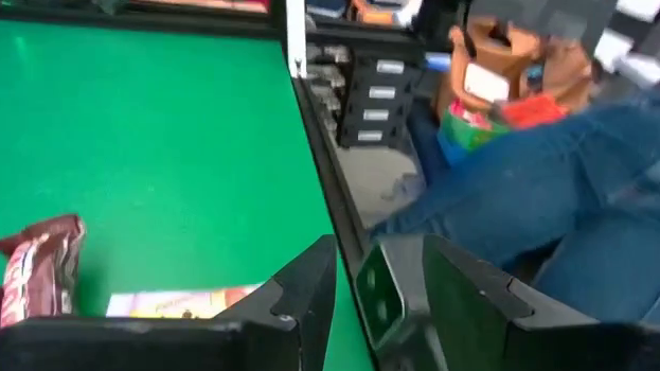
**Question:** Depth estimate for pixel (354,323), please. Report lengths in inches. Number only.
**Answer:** 7.6

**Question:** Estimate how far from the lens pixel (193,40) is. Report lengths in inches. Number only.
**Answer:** 17.5

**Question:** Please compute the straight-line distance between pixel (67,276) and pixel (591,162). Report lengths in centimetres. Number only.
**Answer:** 65.4

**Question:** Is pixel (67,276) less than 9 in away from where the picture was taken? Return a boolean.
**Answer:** True

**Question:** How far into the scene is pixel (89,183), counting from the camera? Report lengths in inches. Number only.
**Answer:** 9.5

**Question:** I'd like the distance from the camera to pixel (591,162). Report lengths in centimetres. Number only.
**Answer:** 52.8

